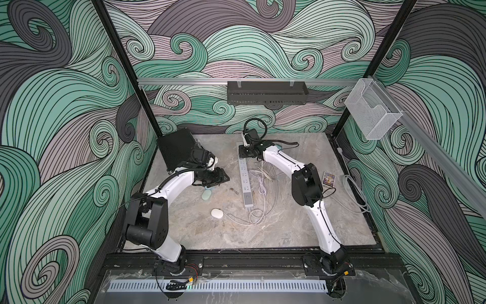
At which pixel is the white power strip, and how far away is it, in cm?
(247, 193), 93.4 cm
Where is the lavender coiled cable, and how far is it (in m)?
(262, 189), 0.952 m
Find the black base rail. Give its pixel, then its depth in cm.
(342, 265), 68.5 cm
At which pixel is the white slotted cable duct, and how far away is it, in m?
(115, 286), 0.707 m
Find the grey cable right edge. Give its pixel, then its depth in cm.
(356, 198), 96.2 cm
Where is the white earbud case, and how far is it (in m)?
(217, 213), 0.876 m
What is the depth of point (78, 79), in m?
0.644
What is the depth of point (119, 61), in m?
0.867
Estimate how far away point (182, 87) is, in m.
1.015
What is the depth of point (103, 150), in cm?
76.2
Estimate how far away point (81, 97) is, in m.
0.660
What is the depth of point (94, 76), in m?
0.717
